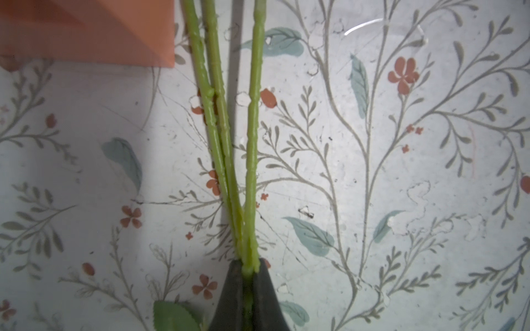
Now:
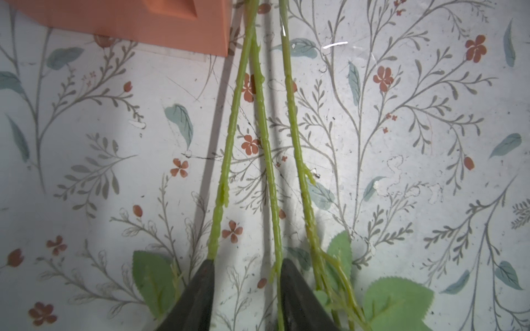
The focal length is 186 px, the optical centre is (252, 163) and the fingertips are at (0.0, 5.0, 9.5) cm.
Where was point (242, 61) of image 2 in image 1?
[196, 71]
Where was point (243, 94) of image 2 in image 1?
[201, 117]
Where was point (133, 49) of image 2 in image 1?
[49, 70]
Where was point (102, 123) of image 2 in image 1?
[28, 170]
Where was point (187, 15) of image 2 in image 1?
[70, 23]
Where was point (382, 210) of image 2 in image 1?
[399, 253]
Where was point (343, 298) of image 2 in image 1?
out of view
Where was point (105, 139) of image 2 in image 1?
[35, 188]
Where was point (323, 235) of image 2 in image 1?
[320, 286]
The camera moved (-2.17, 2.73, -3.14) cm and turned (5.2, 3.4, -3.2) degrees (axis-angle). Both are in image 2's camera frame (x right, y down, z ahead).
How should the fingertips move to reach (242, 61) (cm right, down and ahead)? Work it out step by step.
Match in image 1: (196, 71)
Lens distortion: small
With the camera's turn undone = (196, 71) rotated by (-5.2, -3.4, 3.2) degrees = (191, 87)
Disparity in x = 191 - 242 = -51 px
Pixels from centre = 191 - 252 = -61 px
Depth = (focal length * move right - pixels from centre * move ahead) / disparity = (186 * (-2.17) - (-61) * (-3.14)) / (-51) = (-403.62 - 191.54) / (-51) = -595.16 / (-51) = 11.7 cm
Right of the camera ~ -0.6 cm
Down from the camera ~ -6.0 cm
From the fingertips = (right, down, depth) - fingertips = (-0.6, -6.0, 11.7) - (0.0, 5.0, 9.5) = (-0.6, -11.0, 2.2) cm
Between the fingers? no
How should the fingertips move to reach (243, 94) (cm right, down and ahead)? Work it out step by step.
Match in image 1: (201, 117)
Lens distortion: small
With the camera's turn undone = (201, 117) rotated by (-5.2, -3.4, 3.2) degrees = (192, 131)
Disparity in x = 192 - 243 = -51 px
Pixels from centre = 192 - 252 = -60 px
Depth = (focal length * move right - pixels from centre * move ahead) / disparity = (186 * (-2.17) - (-60) * (-3.14)) / (-51) = (-403.62 - 188.4) / (-51) = -592.02 / (-51) = 11.6 cm
Right of the camera ~ -0.6 cm
Down from the camera ~ -4.1 cm
From the fingertips = (right, down, depth) - fingertips = (-0.6, -4.1, 11.6) - (0.0, 5.0, 9.5) = (-0.6, -9.1, 2.1) cm
Between the fingers? no
